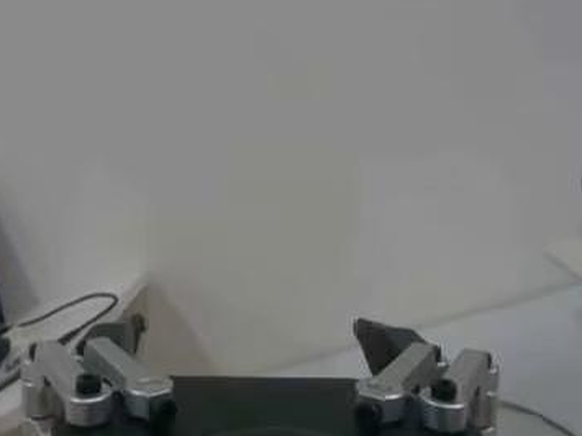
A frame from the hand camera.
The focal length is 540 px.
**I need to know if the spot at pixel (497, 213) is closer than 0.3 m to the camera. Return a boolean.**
false

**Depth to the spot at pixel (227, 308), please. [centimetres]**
78.7

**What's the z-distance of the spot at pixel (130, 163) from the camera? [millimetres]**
759

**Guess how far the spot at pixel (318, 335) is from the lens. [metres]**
0.780

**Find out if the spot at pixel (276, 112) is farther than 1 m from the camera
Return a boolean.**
false

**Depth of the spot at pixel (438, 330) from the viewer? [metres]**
0.750

